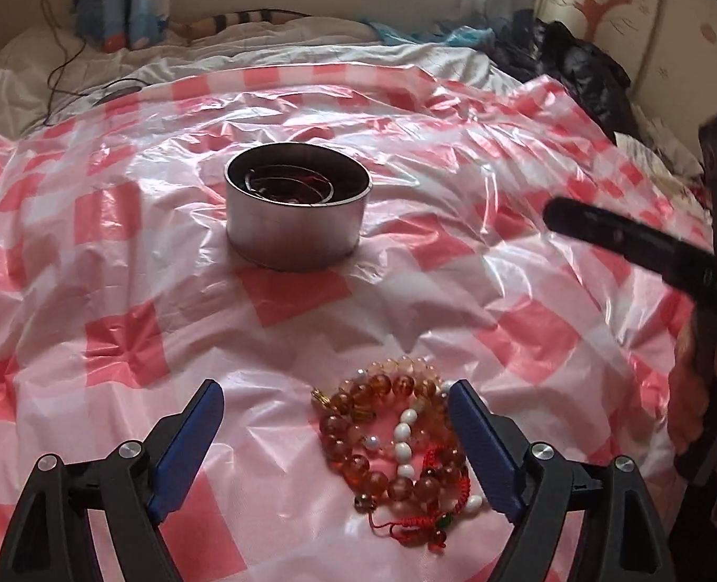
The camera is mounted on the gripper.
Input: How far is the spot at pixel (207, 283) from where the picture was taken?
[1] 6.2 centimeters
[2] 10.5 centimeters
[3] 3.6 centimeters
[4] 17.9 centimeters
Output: 4
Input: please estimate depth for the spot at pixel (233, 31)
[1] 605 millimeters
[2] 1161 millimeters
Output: 1
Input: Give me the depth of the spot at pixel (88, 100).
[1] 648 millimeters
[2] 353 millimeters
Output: 2
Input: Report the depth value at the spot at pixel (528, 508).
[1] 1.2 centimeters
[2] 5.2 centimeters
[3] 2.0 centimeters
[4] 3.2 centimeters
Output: 2
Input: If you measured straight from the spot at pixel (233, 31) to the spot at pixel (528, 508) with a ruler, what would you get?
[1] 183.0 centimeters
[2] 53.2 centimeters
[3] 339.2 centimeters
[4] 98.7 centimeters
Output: 4
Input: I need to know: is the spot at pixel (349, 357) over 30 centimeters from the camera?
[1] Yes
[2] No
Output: 2
